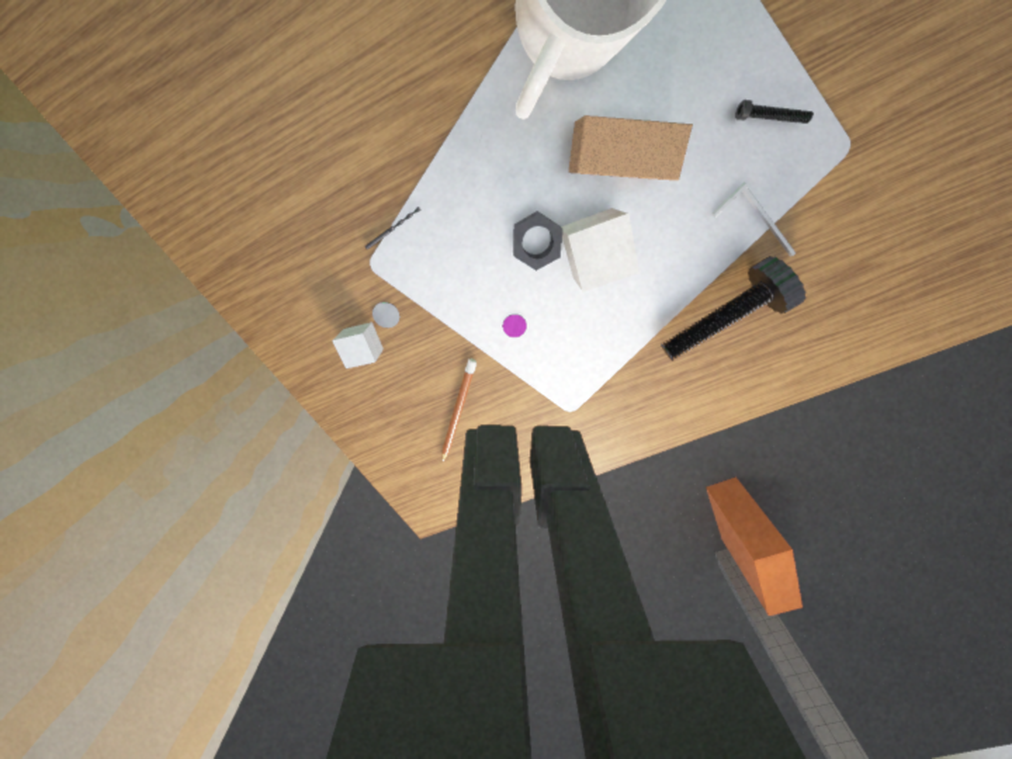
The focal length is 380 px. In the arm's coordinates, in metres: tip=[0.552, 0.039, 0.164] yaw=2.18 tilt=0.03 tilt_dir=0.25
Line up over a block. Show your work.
Block: at (600, 249)
Spot straight below the gripper: (505, 257)
Error right in the image ~ 0.070 m
Error up in the image ~ 0.017 m
Image right, in the arm's axes = (cos(yaw), sin(yaw)) = (cos(2.18), sin(2.18)) = (-0.572, 0.820)
Image up, in the arm's axes = (-sin(yaw), cos(yaw)) = (-0.820, -0.572)
Move = error right * image right + error up * image up = 0.070 * (-0.572, 0.820) + 0.017 * (-0.820, -0.572) = (-0.054, 0.048) m
Goal = tip + move = (0.552, 0.039) + (-0.054, 0.048) = (0.498, 0.087) m
Length of the move = sqrt((-0.054)**2 + 0.048**2) = 0.072 m
Already lined up (within 0.02 m)? 0.072 >= 0.02, so no
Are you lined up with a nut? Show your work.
Nut: at (548, 252)
Spot straight below the gripper: (505, 257)
Error right in the image ~ 0.035 m
Error up in the image ~ 0.008 m
Image right, in the arm's axes = (cos(yaw), sin(yaw)) = (cos(2.18), sin(2.18)) = (-0.572, 0.820)
Image up, in the arm's axes = (-sin(yaw), cos(yaw)) = (-0.820, -0.572)
Move = error right * image right + error up * image up = 0.035 * (-0.572, 0.820) + 0.008 * (-0.820, -0.572) = (-0.027, 0.024) m
Goal = tip + move = (0.552, 0.039) + (-0.027, 0.024) = (0.525, 0.063) m
Length of the move = sqrt((-0.027)**2 + 0.024**2) = 0.036 m
Lined up (within 0.02 m)? 0.036 >= 0.02, so no
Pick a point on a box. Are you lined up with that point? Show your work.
Box: at (628, 148)
Spot straight below the gripper: (505, 257)
Error right in the image ~ 0.080 m
Error up in the image ~ 0.082 m
Image right, in the arm's axes = (cos(yaw), sin(yaw)) = (cos(2.18), sin(2.18)) = (-0.572, 0.820)
Image up, in the arm's axes = (-sin(yaw), cos(yaw)) = (-0.820, -0.572)
Move = error right * image right + error up * image up = 0.080 * (-0.572, 0.820) + 0.082 * (-0.820, -0.572) = (-0.113, 0.019) m
Goal = tip + move = (0.552, 0.039) + (-0.113, 0.019) = (0.439, 0.058) m
Length of the move = sqrt((-0.113)**2 + 0.019**2) = 0.115 m
Lined up (within 0.02 m)? 0.115 >= 0.02, so no
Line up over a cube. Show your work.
Cube: at (359, 345)
Spot straight below the gripper: (505, 257)
Error right in the image ~ -0.127 m
Error up in the image ~ -0.076 m
Image right, in the arm's axes = (cos(yaw), sin(yaw)) = (cos(2.18), sin(2.18)) = (-0.572, 0.820)
Image up, in the arm's axes = (-sin(yaw), cos(yaw)) = (-0.820, -0.572)
Move = error right * image right + error up * image up = -0.127 * (-0.572, 0.820) + (-0.076) * (-0.820, -0.572) = (0.135, -0.061) m
Goal = tip + move = (0.552, 0.039) + (0.135, -0.061) = (0.687, -0.022) m
Length of the move = sqrt(0.135**2 + (-0.061)**2) = 0.148 m
Already lined up (within 0.02 m)? 0.148 >= 0.02, so no
